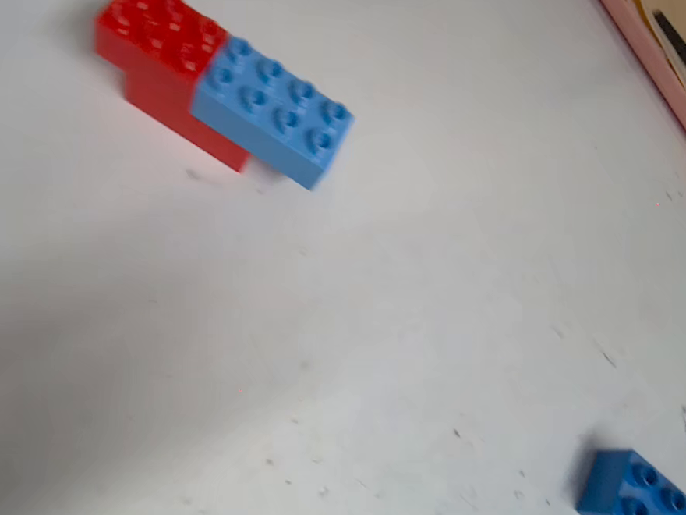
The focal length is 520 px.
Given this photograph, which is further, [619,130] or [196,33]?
[619,130]

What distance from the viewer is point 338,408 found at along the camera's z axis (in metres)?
0.231

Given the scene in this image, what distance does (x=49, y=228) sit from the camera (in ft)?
0.661

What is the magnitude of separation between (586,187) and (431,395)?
163 mm

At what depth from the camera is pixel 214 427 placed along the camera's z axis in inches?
8.10

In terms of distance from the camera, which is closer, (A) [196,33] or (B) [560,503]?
(A) [196,33]

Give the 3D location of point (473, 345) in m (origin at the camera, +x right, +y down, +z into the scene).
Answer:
(0.060, 0.040, 0.271)

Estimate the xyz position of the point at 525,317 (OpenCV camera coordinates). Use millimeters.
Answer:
(88, 29, 289)

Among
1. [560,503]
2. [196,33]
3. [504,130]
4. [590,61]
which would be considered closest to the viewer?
[196,33]

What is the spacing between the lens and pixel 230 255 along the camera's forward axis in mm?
232

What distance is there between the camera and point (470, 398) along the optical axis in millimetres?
261

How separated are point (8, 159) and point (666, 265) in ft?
1.165

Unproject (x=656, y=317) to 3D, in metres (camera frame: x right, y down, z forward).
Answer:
(0.167, 0.032, 0.326)

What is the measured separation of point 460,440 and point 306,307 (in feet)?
0.294

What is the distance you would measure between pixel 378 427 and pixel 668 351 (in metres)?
0.180

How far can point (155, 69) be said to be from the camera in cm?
21.0

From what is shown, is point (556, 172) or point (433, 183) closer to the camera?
point (433, 183)

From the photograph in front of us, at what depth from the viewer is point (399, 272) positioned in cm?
26.6

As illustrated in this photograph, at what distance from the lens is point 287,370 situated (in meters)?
0.227

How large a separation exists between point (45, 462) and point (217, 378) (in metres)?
0.071

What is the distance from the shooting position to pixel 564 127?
0.348m

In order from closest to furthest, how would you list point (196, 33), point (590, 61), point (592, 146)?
point (196, 33), point (592, 146), point (590, 61)

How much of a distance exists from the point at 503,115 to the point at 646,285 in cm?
11.9
